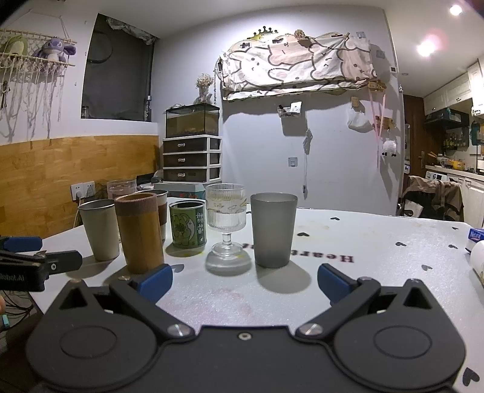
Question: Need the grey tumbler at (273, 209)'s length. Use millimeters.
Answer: The true length of the grey tumbler at (273, 209), not its pixel size, is 123 mm.

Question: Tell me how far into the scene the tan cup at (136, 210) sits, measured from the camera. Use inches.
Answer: Along the camera's viewing axis, the tan cup at (136, 210) is 11.7 in out.

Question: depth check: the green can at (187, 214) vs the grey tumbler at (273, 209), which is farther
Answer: Comparing the grey tumbler at (273, 209) and the green can at (187, 214), the more distant object is the green can.

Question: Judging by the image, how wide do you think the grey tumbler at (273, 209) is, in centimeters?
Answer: The width across the grey tumbler at (273, 209) works out to 6.4 cm.

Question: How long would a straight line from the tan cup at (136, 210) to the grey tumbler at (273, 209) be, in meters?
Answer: Going straight from the tan cup at (136, 210) to the grey tumbler at (273, 209) covers 0.199 m.

